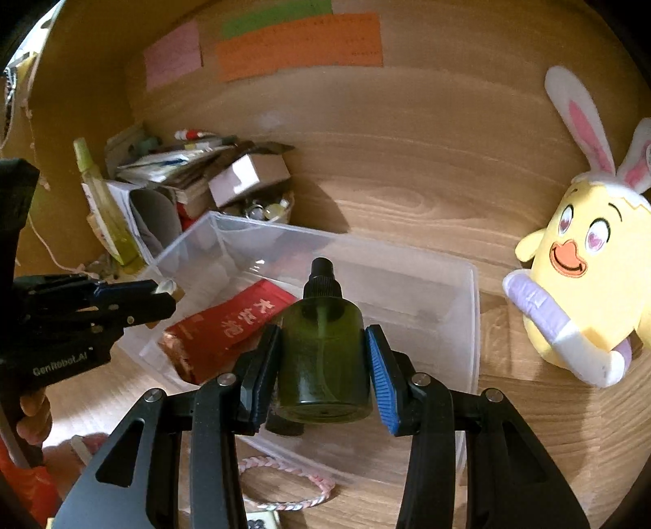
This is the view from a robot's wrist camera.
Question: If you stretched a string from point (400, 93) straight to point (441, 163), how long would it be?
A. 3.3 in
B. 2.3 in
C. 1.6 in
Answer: A

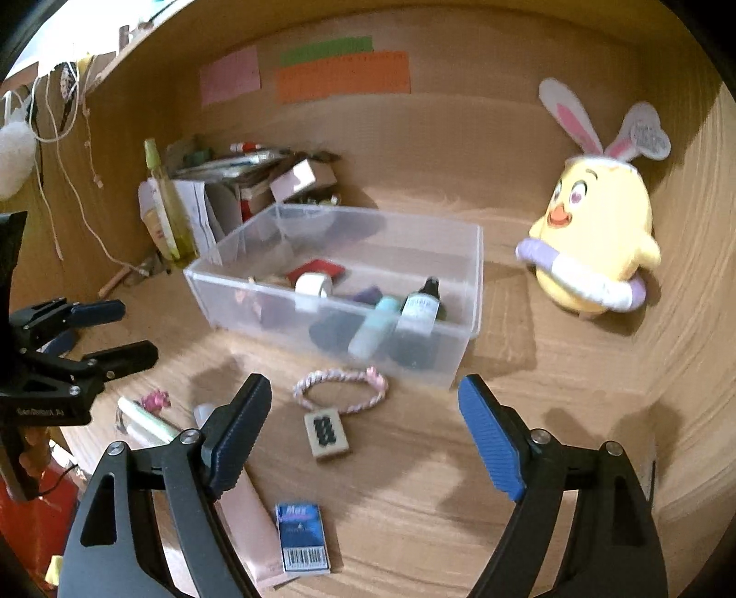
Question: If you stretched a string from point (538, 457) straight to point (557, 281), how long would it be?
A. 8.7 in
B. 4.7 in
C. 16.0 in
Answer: A

